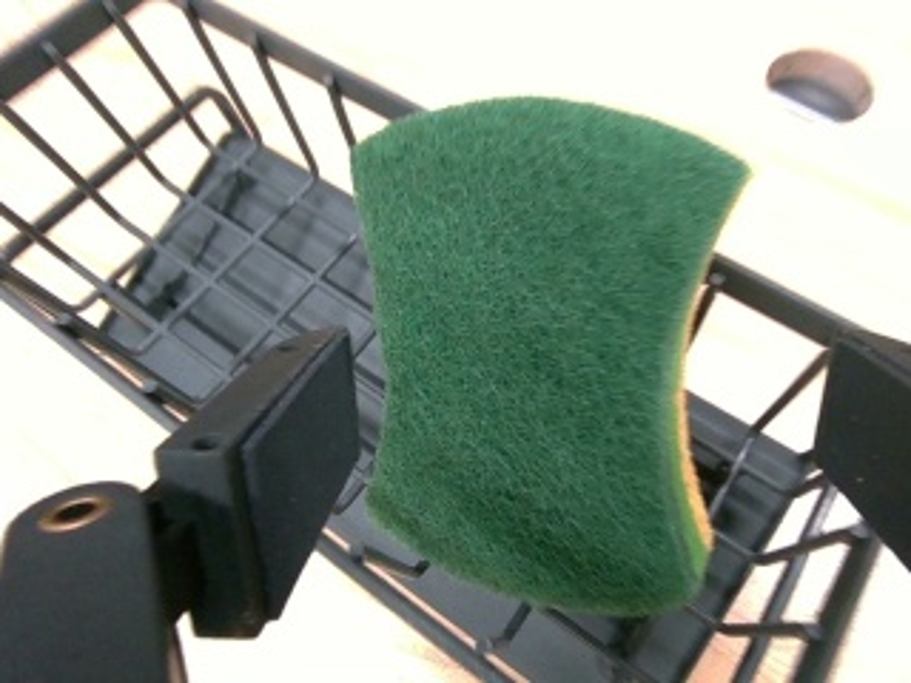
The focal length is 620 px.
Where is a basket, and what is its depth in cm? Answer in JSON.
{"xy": [163, 240], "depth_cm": 21.8}
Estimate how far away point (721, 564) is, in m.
0.171
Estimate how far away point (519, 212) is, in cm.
11.3
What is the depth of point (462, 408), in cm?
12.5
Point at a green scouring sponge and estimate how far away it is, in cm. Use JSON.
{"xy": [545, 206], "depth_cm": 11.1}
